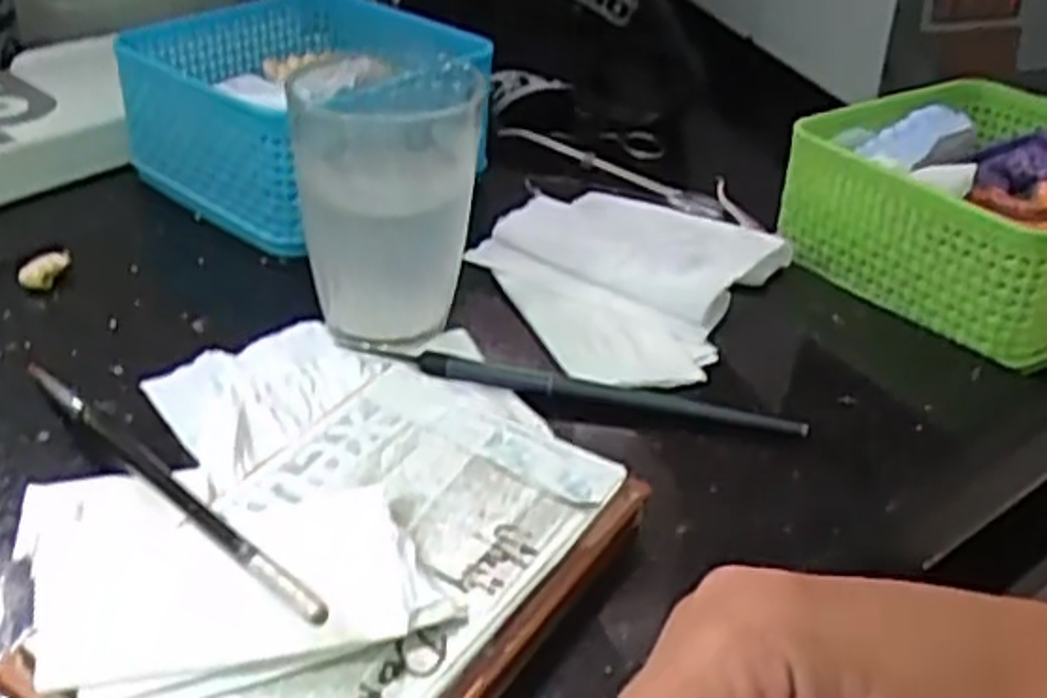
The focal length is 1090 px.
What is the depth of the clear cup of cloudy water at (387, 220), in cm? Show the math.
Edge pixels: (379, 57), (379, 348)
Actual span across the view ≈ 10.5 cm
Span in pixels = 348 - 57 = 291 px
Distance from the camera = focal length · actual span / span in pixels = 1090 · 10.5 / 291 = 39.3 cm
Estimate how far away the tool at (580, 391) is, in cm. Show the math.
Edge pixels: (352, 350), (808, 432)
Actual span across the view ≈ 15.9 cm
Span in pixels = √((808 - 352)² + (432 - 350)²) = 463 px
Distance from the camera = focal length · actual span / span in pixels = 1090 · 15.9 / 463 = 37.4 cm
